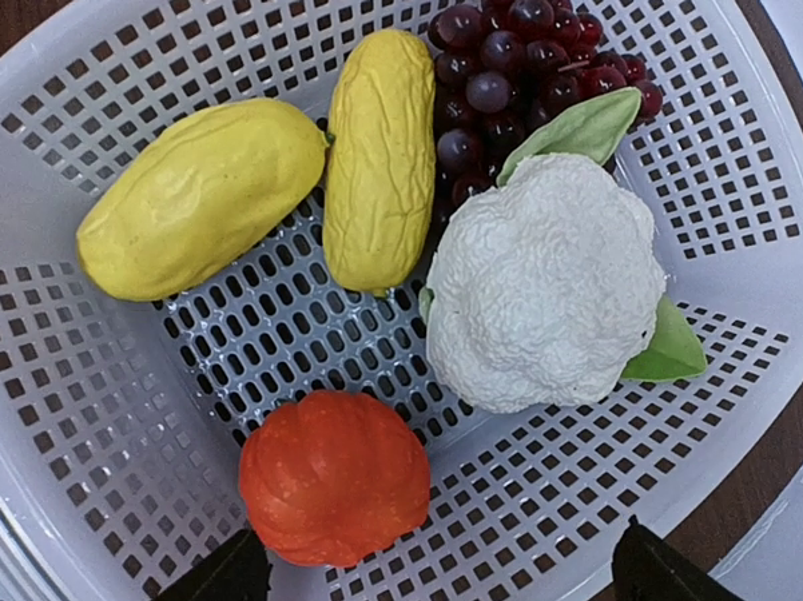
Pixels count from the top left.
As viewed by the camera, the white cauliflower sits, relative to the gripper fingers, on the right.
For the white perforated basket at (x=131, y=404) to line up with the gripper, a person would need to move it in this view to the right.
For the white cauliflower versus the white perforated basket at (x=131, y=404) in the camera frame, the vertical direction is up.
